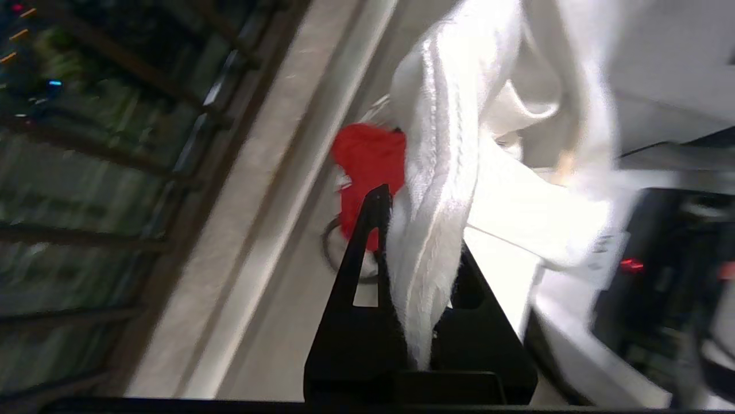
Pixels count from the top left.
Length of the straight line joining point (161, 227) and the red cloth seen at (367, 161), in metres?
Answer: 0.427 metres
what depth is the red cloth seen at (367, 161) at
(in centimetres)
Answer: 58.0 centimetres
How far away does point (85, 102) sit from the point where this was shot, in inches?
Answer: 19.9 inches
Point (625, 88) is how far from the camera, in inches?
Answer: 32.6 inches
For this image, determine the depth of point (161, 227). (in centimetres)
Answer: 70.7 centimetres
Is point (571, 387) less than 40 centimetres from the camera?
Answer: no
